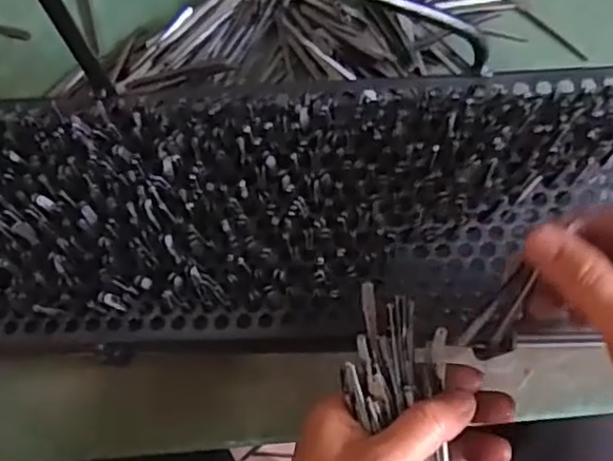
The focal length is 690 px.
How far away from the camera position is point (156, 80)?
47.0 cm

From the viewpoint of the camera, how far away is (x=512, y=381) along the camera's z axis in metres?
0.414

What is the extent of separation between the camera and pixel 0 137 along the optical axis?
1.248ft

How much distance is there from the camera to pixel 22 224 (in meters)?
0.365

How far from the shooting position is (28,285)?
0.359 metres

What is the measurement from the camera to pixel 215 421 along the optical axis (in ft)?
1.335

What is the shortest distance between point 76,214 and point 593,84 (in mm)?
286

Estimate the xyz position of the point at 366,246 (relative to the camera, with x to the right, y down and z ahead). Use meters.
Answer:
(0.030, 0.011, 0.370)

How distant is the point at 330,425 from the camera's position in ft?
1.027

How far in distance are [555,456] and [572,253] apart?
0.214 m

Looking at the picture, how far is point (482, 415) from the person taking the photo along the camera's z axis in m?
0.325

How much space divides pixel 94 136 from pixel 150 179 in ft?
0.131

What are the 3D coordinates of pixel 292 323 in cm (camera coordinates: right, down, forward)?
(-0.8, 5.1, 36.6)

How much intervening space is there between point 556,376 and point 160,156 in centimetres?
26.2

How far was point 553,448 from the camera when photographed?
0.444m

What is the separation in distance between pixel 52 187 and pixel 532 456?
337 millimetres

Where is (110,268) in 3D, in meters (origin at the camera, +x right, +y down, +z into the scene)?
(-0.102, 0.021, 0.354)
